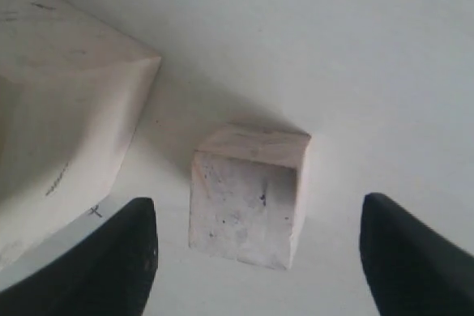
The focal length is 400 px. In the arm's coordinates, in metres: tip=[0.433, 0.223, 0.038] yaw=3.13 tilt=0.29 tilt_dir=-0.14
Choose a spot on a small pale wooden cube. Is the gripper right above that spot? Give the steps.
Small pale wooden cube: pixel (247, 190)
Where the gripper would land: (272, 197)
Gap right in the image ≈ -0.009 m
Gap up in the image ≈ 0.002 m
Image right, in the arm's axes = (cos(yaw), sin(yaw)) = (cos(3.13), sin(3.13)) = (-1.000, 0.012)
Image up, in the arm's axes = (-sin(yaw), cos(yaw)) = (-0.012, -1.000)
Move = gap right × image right + gap up × image up = -0.009 × (-1.000, 0.012) + 0.002 × (-0.012, -1.000) = (0.009, -0.002) m
Goal = tip + move = (0.433, 0.223) + (0.009, -0.002) = (0.442, 0.221) m
Length of the move = √(0.009² + (-0.002)²) = 0.009 m
Lined up (within 0.02 m)? 0.009 < 0.02, so yes
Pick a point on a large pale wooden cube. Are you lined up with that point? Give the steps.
Large pale wooden cube: pixel (74, 79)
Where the gripper would land: (272, 197)
Gap right in the image ≈ -0.063 m
Gap up in the image ≈ 0.039 m
Image right, in the arm's axes = (cos(yaw), sin(yaw)) = (cos(3.13), sin(3.13)) = (-1.000, 0.012)
Image up, in the arm's axes = (-sin(yaw), cos(yaw)) = (-0.012, -1.000)
Move = gap right × image right + gap up × image up = -0.063 × (-1.000, 0.012) + 0.039 × (-0.012, -1.000) = (0.063, -0.040) m
Goal = tip + move = (0.433, 0.223) + (0.063, -0.040) = (0.496, 0.183) m
Length of the move = √(0.063² + (-0.040)²) = 0.075 m
Lined up (within 0.02 m)? 0.075 ≥ 0.02, so no
